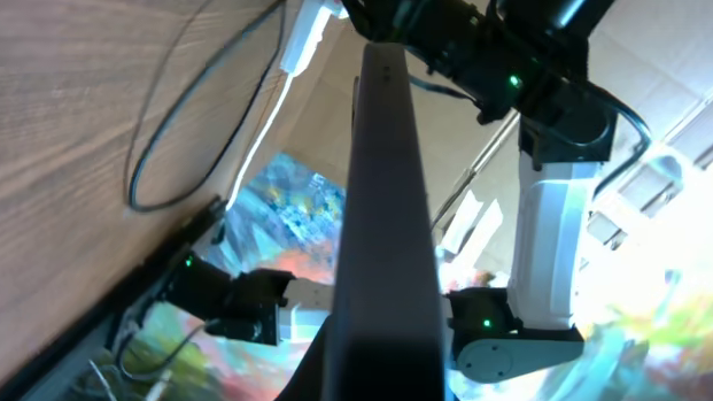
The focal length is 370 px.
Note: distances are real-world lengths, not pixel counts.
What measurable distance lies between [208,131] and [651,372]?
1433 millimetres

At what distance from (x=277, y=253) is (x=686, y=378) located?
1297 millimetres

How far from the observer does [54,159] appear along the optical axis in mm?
194

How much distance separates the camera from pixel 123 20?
18.7cm

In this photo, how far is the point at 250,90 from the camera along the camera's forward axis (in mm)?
440

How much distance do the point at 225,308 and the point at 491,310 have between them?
295mm

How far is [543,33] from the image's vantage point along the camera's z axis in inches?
11.58

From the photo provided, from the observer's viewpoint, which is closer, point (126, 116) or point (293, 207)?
point (126, 116)

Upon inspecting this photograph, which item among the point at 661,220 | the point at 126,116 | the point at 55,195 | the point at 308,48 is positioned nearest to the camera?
the point at 55,195

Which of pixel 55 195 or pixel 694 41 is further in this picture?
pixel 694 41

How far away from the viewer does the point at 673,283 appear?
99.1cm

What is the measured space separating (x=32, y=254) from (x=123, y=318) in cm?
16.8

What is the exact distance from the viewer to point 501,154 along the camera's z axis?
35.61 inches

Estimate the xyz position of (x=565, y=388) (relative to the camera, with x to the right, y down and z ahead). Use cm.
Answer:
(68.7, 61.9, 122.0)

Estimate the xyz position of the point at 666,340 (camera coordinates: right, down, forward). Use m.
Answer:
(0.900, 0.407, 1.079)

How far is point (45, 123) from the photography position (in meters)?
0.175

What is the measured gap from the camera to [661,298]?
1017 millimetres

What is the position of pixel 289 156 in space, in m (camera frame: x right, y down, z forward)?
(-0.174, -0.114, 0.978)

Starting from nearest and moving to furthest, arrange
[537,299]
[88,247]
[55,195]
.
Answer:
[55,195] → [88,247] → [537,299]

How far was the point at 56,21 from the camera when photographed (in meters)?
0.153

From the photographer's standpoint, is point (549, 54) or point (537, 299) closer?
point (549, 54)

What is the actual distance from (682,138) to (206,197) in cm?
99.9

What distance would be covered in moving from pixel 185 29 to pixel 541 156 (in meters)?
0.295
